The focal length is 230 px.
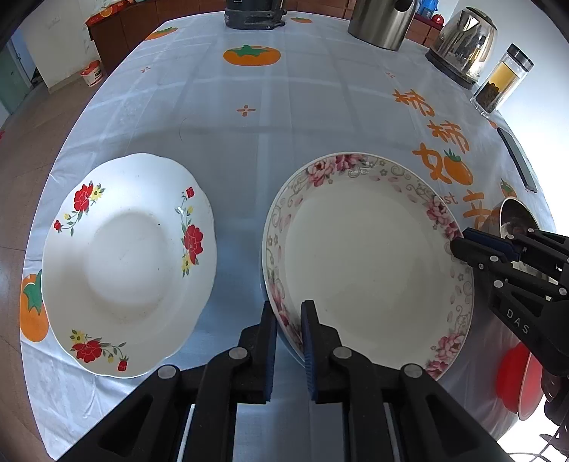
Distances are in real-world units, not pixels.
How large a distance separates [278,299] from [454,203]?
22.8 cm

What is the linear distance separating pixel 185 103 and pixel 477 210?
1.243 feet

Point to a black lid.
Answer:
(519, 57)

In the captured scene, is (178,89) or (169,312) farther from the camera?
(178,89)

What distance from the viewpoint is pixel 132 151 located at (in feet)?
0.664

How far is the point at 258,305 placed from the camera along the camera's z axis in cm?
16.0

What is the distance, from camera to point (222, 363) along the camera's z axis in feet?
0.220

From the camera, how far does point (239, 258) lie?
0.562 feet

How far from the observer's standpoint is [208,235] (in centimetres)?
14.7

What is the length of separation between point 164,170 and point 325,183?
4.99 inches

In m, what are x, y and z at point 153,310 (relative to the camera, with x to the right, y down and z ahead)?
(-0.099, 0.058, 0.148)

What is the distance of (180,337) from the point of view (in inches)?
4.74

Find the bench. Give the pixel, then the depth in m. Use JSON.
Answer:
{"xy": [245, 146], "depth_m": 0.211}

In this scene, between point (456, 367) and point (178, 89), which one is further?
point (178, 89)

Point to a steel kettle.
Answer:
(465, 44)

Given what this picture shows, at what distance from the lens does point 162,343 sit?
122 millimetres

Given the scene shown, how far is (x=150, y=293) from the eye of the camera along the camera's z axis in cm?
15.2

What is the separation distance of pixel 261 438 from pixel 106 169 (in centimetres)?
25.8

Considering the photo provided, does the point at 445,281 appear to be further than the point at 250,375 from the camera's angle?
Yes

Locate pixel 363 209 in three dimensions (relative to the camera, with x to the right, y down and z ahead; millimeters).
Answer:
(62, -18, 174)
